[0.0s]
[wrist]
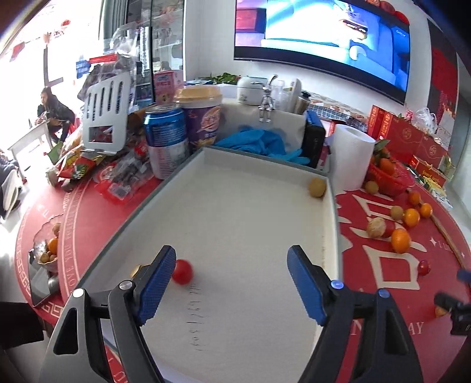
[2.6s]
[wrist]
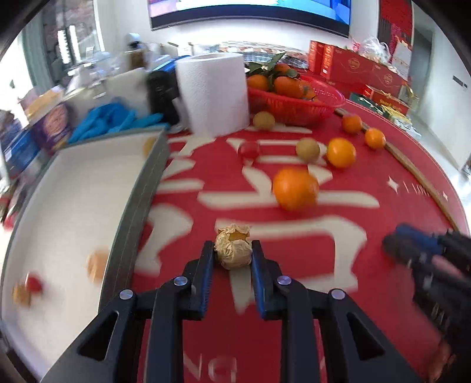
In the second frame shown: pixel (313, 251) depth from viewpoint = 126 mm
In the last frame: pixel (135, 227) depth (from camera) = 129 mm
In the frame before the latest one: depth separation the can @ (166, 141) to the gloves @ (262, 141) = 56 mm
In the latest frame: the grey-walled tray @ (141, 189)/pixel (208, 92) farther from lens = Pixel (208, 92)
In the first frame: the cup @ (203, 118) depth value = 255 mm
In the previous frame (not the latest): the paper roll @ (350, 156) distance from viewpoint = 239 mm
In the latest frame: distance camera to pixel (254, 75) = 211 mm
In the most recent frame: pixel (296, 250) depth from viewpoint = 128 mm
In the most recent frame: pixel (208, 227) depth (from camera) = 142 mm
